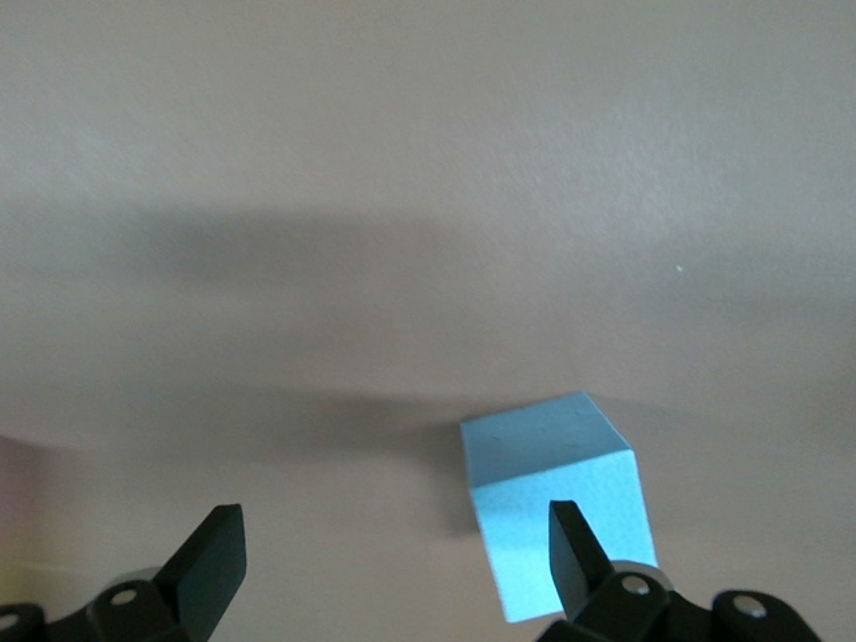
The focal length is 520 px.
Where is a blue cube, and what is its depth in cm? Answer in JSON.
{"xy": [554, 448], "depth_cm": 20.2}
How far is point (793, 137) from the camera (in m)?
0.219
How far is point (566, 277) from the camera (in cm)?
23.0
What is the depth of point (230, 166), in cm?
22.1
